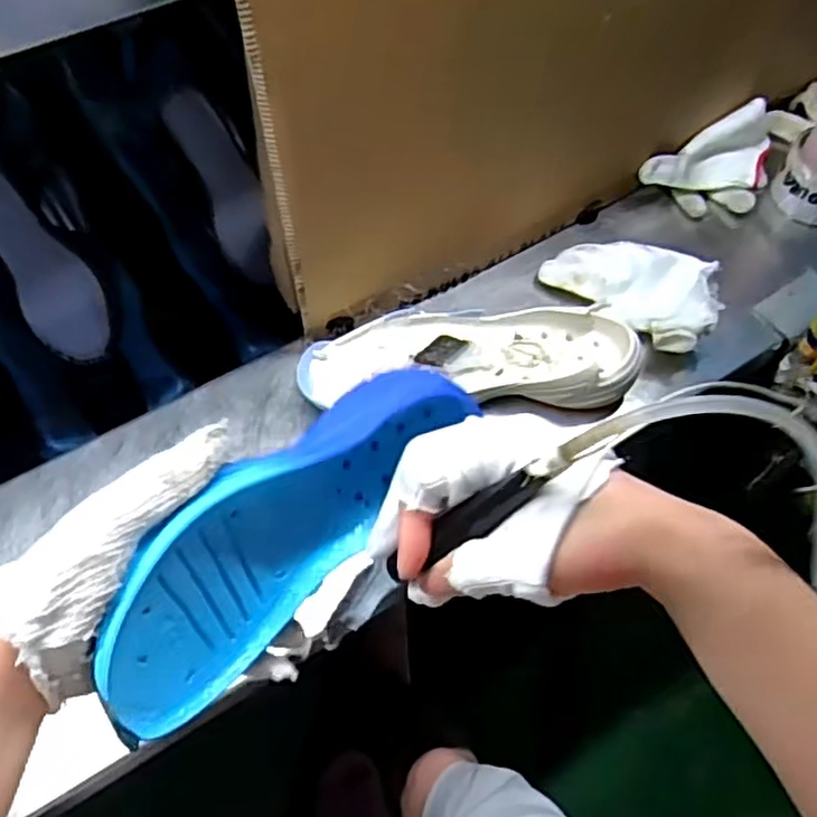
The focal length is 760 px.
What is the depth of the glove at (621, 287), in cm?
71.0
